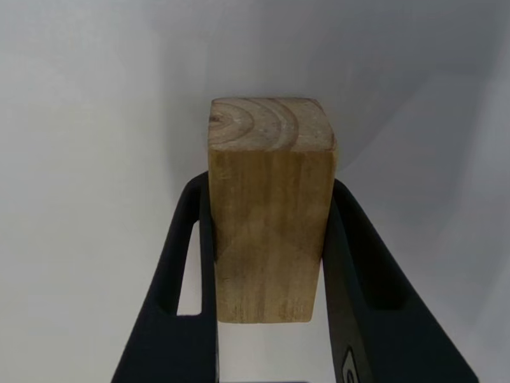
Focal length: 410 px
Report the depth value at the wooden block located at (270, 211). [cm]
10 centimeters
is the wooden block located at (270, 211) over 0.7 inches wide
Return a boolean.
true
